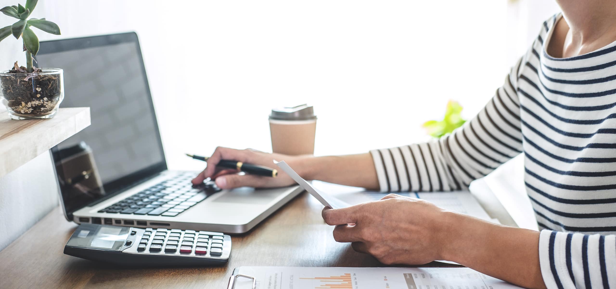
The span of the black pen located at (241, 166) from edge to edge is 0.012 metres.
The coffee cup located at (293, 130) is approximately 0.079 metres in width.
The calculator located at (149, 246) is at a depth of 0.641 metres.
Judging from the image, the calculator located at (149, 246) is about 0.180 metres long.
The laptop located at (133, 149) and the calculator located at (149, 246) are 0.284 metres apart.
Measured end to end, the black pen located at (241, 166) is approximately 0.136 metres.
